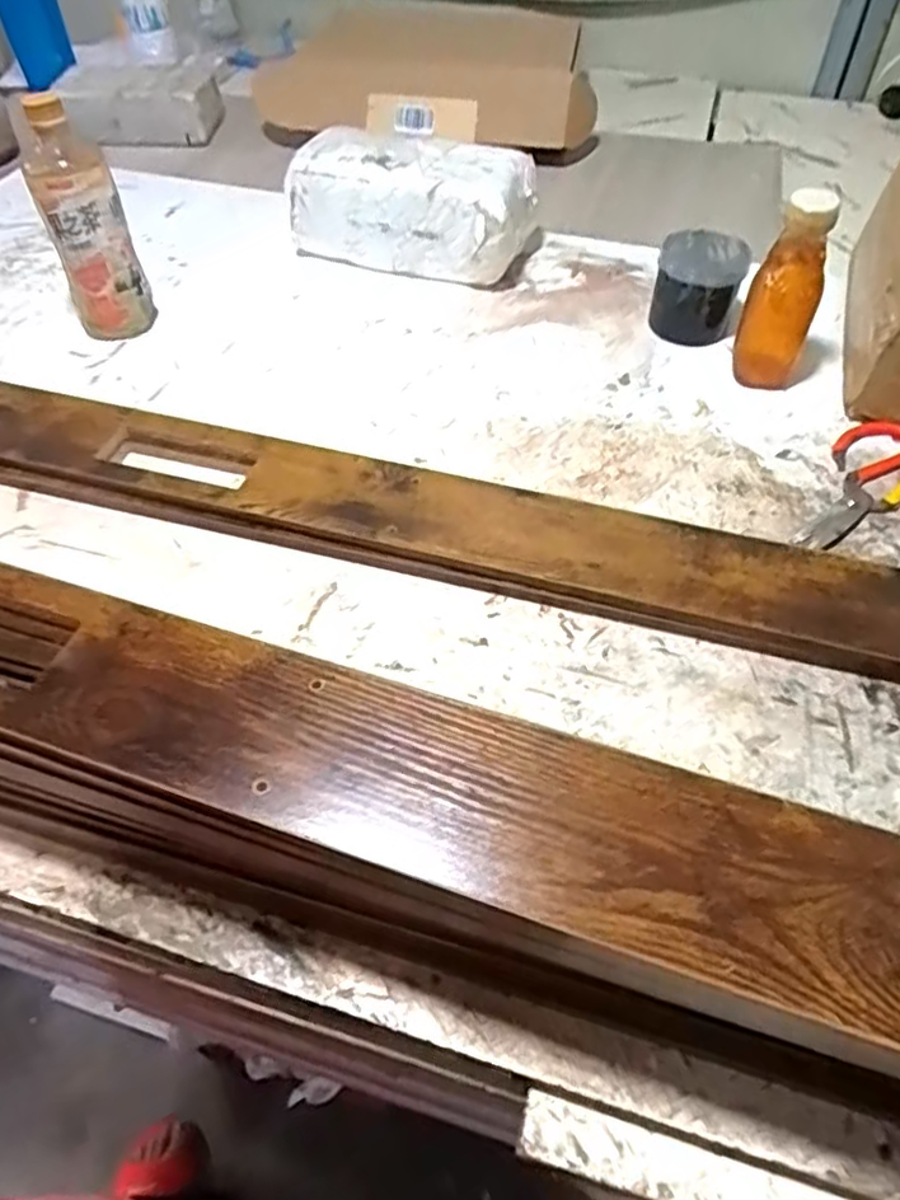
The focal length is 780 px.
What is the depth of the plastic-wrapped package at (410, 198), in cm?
83.2
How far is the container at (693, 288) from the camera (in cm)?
77.1
